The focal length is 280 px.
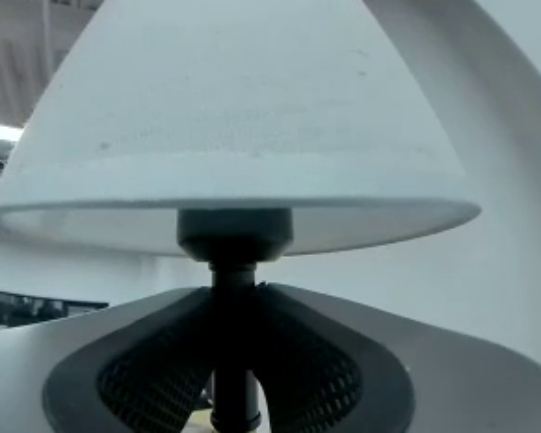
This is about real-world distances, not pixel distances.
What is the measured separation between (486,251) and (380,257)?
0.41 m

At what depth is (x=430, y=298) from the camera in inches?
35.54

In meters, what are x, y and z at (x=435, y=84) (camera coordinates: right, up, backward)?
(0.594, 0.426, -0.850)

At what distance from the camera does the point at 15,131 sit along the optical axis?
5.529 feet

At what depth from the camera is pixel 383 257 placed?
108.4 cm

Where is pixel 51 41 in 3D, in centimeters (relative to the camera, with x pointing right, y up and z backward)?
(-146.1, 108.7, -128.8)

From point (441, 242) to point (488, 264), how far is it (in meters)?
0.17

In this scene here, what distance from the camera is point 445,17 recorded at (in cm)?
76.9

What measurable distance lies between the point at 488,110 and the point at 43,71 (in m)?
3.10

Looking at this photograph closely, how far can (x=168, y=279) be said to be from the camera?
450.4 cm

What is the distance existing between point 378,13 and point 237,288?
1.38 metres

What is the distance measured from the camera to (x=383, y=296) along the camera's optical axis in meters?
1.07

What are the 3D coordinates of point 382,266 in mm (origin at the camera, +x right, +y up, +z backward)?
(424, -201, -1087)

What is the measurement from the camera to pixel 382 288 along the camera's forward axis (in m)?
1.09

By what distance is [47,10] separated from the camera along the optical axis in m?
1.03

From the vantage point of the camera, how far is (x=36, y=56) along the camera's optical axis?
5.468 feet
